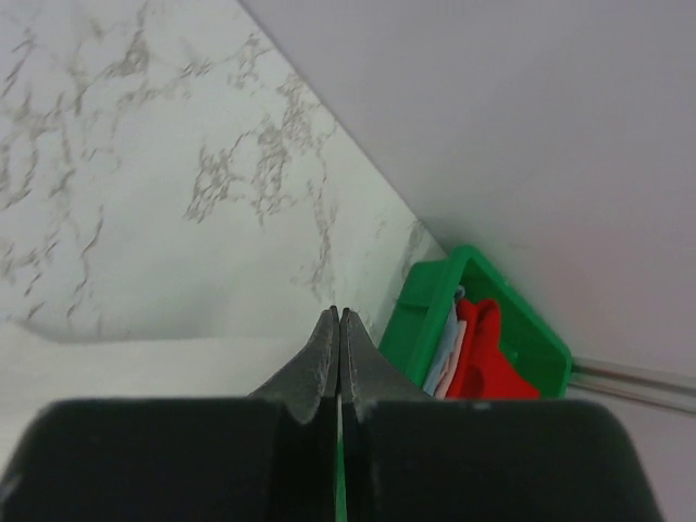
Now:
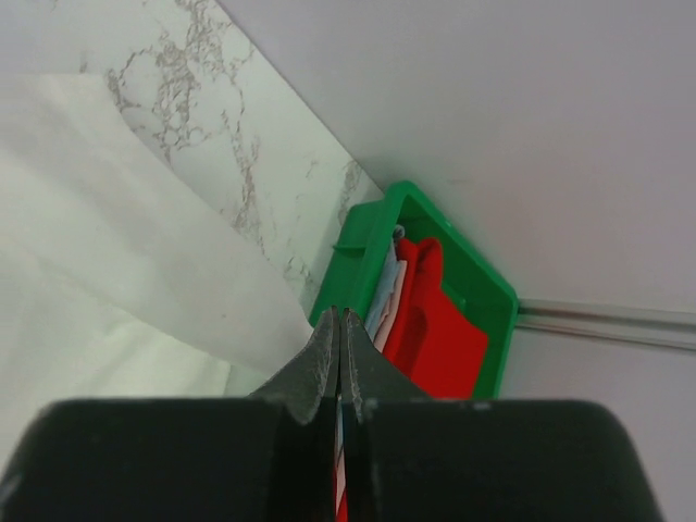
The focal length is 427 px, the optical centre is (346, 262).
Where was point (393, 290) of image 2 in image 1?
[453, 349]
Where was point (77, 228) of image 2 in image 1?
[186, 283]
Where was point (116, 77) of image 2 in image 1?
[227, 156]
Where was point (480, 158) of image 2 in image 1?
[541, 228]
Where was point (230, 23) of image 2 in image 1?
[319, 104]
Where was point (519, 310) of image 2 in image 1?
[573, 368]
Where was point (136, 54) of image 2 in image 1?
[243, 136]
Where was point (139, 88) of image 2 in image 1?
[243, 164]
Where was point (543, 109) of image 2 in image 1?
[605, 192]
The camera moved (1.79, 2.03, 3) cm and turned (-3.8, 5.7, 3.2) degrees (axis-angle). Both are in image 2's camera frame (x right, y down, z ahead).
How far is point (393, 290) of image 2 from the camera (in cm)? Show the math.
In image 1: (453, 349)
Lens distortion: small
Without the rotation = (453, 349) rotated by (3.8, -5.7, -3.2) degrees = (412, 314)
Parallax in y = 314 - 290 = 24 px
Pixels from centre = 314 - 262 = 52 px
Depth = (focal length * move down - pixels from centre * move ahead) / parallax = (427 * 2.03 - 52 * 3) / 24 = (866.81 - 156) / 24 = 710.81 / 24 = 29.6 cm
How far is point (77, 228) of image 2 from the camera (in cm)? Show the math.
In image 1: (186, 283)
Lens distortion: small
Without the rotation = (186, 283) rotated by (3.8, -5.7, -3.2) degrees = (137, 265)
Parallax in x = 137 - 77 = 60 px
Pixels from centre = 137 - 346 = -209 px
Depth = (focal length * move right - pixels from centre * move ahead) / parallax = (427 * 1.79 - (-209) * 3) / 60 = (764.33 - (-627)) / 60 = 1391.33 / 60 = 23.2 cm
